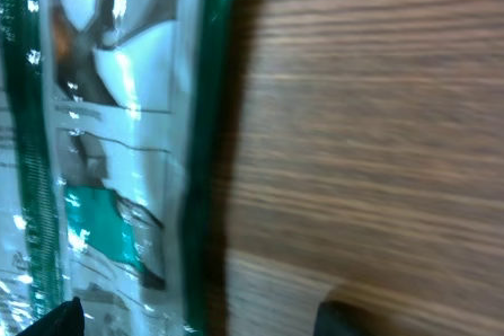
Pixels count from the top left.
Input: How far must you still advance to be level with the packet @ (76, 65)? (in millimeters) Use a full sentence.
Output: Projected onto the approach axis, the distance from the fingertips to the packet @ (76, 65) comes to 36 mm.
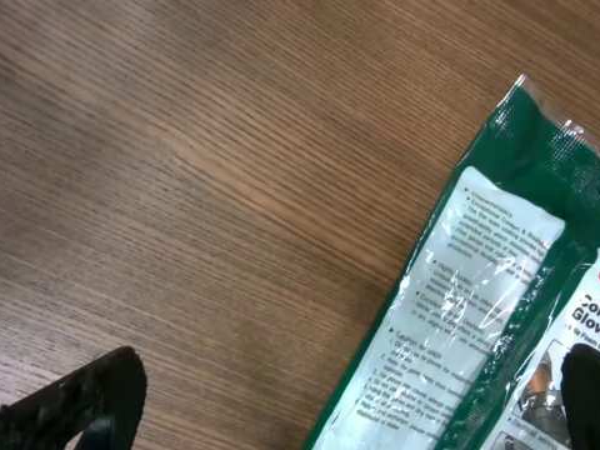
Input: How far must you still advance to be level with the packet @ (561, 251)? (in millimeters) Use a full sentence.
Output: Projected onto the approach axis, the distance from the fingertips to the packet @ (561, 251) comes to 87 mm.
